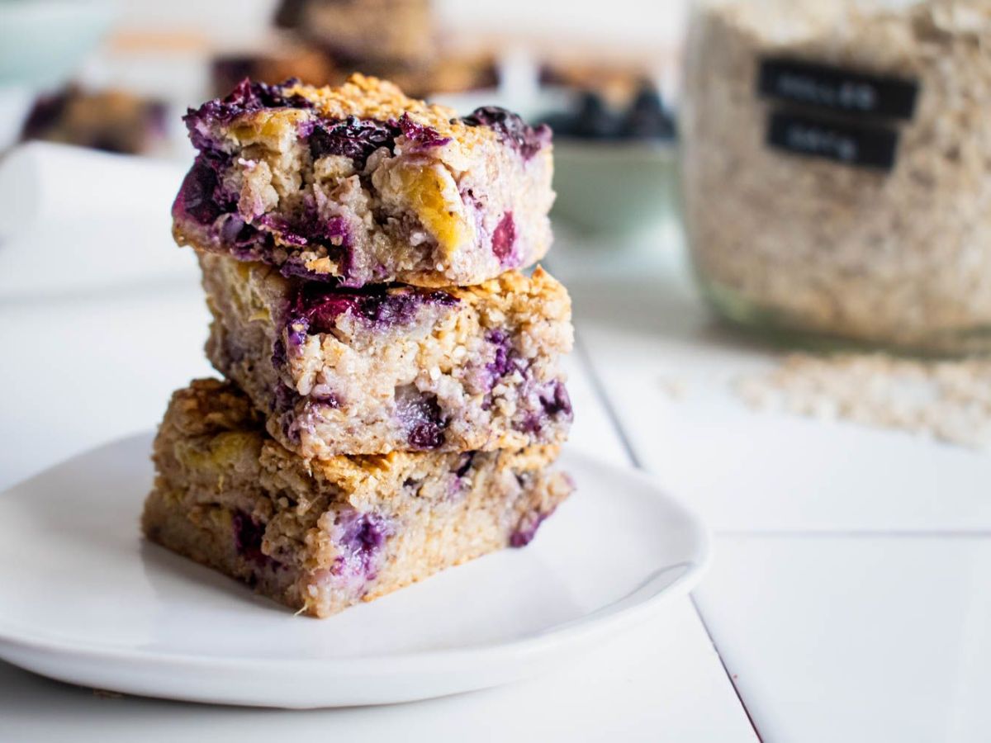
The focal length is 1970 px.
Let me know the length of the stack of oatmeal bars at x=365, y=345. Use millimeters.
around 104 mm

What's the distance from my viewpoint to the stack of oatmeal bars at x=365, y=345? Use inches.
around 14.9 in

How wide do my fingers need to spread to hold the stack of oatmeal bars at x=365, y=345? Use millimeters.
around 69 mm

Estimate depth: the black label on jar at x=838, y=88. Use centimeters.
around 55.0 cm

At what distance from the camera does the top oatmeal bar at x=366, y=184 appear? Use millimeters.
around 373 mm

